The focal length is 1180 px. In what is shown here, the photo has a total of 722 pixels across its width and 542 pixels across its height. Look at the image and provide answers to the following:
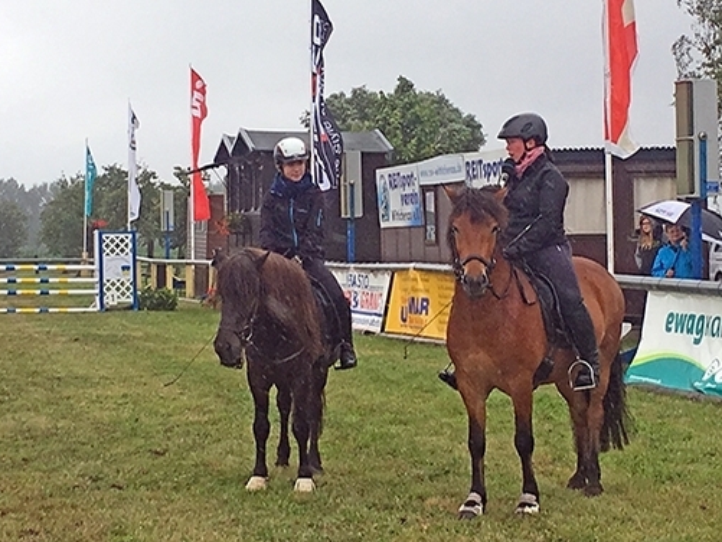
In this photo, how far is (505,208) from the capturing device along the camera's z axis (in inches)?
275

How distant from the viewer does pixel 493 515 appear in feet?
23.3

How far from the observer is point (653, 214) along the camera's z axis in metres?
16.0

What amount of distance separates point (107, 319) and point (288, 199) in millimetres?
16377

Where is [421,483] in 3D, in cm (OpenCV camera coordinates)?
(42, 147, 813)

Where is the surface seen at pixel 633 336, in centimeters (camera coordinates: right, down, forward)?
(332, 80, 1436)

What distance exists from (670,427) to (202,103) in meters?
20.3

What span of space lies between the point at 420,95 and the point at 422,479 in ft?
156

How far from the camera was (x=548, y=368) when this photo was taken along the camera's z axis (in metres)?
7.28

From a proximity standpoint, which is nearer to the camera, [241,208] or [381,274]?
[381,274]

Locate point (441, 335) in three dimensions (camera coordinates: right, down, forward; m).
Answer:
(1.18, 0.94, 17.23)

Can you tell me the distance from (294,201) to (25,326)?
50.1 feet

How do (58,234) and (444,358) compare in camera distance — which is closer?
(444,358)

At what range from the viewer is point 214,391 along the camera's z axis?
12958 millimetres

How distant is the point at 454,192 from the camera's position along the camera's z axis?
697 centimetres

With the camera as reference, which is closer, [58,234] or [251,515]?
[251,515]

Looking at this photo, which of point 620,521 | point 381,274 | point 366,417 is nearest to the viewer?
point 620,521

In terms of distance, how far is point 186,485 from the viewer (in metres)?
8.22

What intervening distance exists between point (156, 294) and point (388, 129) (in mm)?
25811

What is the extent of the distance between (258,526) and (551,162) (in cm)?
287

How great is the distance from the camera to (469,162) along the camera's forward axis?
22150mm

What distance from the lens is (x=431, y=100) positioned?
56.9 metres

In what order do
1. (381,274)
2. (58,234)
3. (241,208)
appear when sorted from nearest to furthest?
(381,274) < (241,208) < (58,234)
